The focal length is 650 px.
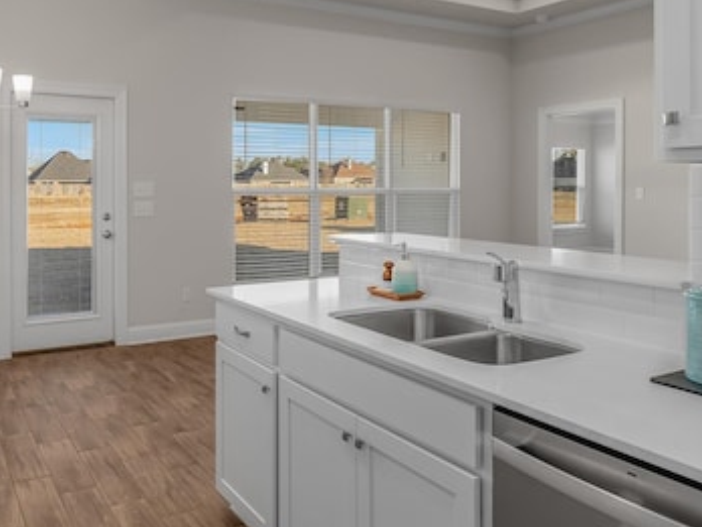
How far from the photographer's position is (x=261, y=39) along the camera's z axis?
5.73 meters

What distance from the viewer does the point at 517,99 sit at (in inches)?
300

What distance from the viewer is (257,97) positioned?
5.79 metres

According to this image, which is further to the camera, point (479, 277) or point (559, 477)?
point (479, 277)

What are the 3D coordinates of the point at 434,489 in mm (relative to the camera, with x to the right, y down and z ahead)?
(185, 514, 1597)

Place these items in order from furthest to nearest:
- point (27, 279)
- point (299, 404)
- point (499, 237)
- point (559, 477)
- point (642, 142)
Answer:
point (499, 237)
point (642, 142)
point (27, 279)
point (299, 404)
point (559, 477)

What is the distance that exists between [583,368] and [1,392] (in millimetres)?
3700

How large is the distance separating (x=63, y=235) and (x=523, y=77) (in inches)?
208

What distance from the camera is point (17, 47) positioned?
4575mm

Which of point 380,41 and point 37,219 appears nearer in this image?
point 37,219

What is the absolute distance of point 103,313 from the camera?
5.19 meters

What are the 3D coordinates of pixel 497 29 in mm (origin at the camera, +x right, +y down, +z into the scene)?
(1637, -2663, 7384)

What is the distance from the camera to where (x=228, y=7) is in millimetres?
5520

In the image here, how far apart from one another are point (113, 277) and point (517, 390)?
14.3ft

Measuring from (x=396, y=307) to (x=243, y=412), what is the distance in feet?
2.23

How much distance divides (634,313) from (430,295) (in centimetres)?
83

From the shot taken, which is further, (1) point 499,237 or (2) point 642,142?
(1) point 499,237

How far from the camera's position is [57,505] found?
2.72 m

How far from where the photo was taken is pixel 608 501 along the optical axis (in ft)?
4.03

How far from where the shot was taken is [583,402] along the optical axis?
4.57ft

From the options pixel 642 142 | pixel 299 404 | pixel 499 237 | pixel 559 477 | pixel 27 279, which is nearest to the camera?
pixel 559 477

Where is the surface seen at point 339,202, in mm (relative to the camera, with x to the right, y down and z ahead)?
(-128, -617, 6527)

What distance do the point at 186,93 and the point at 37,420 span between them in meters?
2.93
